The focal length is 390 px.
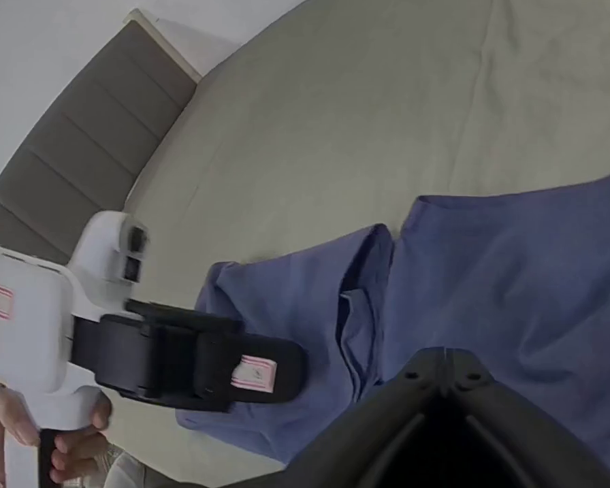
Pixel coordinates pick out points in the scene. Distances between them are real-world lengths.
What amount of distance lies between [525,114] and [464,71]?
4.25 inches

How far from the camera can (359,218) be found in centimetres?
33.4

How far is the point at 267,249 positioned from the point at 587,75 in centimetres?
34.6

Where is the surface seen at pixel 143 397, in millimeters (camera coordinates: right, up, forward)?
(-82, -74, 176)

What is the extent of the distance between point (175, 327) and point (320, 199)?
0.23 meters

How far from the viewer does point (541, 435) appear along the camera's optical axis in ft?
0.19

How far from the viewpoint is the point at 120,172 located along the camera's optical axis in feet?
3.61

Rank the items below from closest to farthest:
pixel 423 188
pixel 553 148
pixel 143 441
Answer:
pixel 553 148 → pixel 423 188 → pixel 143 441

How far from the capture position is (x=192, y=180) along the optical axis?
71.2 centimetres

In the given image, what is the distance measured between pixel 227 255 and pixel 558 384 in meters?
0.38

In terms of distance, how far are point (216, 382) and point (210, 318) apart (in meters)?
0.03

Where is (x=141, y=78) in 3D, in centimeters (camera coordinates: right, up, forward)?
(-58.7, 51.4, 119.2)

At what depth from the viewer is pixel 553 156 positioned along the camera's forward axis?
0.738ft

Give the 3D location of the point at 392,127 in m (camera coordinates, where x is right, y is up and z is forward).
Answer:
(0.084, 0.116, 0.369)

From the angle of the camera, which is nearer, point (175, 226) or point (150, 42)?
point (175, 226)

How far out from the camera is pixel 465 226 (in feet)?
0.76

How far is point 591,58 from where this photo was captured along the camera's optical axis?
0.23m

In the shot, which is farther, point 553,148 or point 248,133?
point 248,133

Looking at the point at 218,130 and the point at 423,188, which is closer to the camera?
the point at 423,188

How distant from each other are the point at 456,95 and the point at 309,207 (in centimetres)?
18.3

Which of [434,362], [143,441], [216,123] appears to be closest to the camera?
[434,362]

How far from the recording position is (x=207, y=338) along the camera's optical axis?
7.82 inches

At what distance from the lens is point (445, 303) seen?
0.22 metres
